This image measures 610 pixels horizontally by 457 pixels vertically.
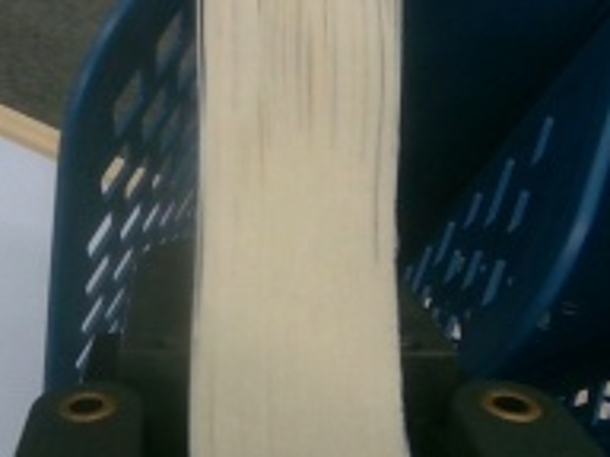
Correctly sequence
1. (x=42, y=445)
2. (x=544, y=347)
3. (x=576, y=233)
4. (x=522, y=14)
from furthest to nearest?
1. (x=544, y=347)
2. (x=522, y=14)
3. (x=576, y=233)
4. (x=42, y=445)

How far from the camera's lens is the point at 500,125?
0.199m

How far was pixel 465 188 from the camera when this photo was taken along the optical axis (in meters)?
0.224

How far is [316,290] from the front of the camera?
0.076 meters

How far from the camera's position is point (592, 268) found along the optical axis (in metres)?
0.245

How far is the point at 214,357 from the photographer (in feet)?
0.236

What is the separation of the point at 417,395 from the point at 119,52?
7.9 centimetres

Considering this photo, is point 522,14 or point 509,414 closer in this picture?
point 509,414

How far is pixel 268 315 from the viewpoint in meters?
0.074

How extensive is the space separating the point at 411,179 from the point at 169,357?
0.169 meters

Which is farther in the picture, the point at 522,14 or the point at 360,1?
the point at 522,14

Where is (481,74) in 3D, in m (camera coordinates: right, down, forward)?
(0.044, -0.040, 0.188)

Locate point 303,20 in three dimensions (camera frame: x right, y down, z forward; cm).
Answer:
(0.0, -2.4, 8.0)

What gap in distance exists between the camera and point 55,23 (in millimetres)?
1163

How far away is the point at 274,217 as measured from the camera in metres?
0.077

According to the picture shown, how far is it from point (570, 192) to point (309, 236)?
66 millimetres

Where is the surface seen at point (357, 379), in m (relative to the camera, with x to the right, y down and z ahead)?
(0.005, 0.016, 0.074)

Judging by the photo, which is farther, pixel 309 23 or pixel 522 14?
pixel 522 14

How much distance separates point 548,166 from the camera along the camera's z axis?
147 mm

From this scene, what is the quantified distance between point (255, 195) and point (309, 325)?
0.050 ft

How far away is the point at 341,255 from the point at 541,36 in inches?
4.58

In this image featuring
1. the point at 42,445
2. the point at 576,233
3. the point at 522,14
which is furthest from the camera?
the point at 522,14

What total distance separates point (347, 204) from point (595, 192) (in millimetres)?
57
